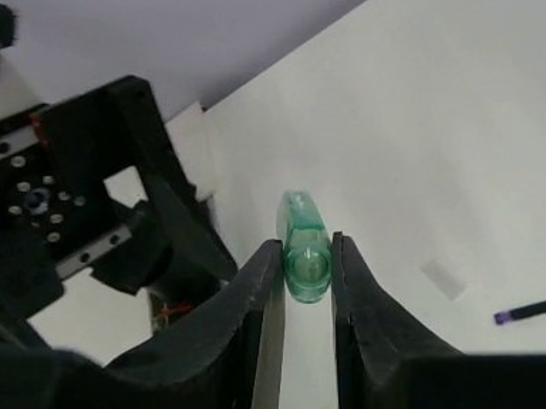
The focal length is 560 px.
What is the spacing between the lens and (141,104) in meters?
0.313

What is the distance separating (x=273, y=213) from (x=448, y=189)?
202 mm

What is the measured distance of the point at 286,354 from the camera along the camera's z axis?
0.532 m

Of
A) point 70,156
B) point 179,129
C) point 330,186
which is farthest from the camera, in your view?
point 179,129

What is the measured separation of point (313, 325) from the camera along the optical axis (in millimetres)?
531

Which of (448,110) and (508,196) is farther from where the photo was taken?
(448,110)

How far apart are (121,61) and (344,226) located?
15.47 inches

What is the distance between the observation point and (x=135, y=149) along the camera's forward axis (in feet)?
1.028

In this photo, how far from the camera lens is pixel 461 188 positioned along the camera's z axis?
503 millimetres

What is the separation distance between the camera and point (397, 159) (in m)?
0.562

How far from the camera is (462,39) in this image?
1.922ft

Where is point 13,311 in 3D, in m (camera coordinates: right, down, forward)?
(-0.114, 0.047, 0.262)

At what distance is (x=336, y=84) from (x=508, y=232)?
0.298m

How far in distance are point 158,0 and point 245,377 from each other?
692mm

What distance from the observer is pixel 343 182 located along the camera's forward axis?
1.933ft

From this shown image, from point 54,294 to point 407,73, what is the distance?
444 millimetres

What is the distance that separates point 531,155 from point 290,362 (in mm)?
288

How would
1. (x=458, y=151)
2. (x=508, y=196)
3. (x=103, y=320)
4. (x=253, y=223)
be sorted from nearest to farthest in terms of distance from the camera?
(x=508, y=196) → (x=458, y=151) → (x=253, y=223) → (x=103, y=320)

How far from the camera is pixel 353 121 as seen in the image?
622 millimetres

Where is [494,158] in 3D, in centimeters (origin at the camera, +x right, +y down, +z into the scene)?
(20.3, -4.2, 49.6)

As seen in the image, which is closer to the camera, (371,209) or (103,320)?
(371,209)

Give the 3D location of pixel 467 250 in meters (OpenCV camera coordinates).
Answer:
(0.167, 0.040, 0.472)

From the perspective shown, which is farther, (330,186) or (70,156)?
(330,186)
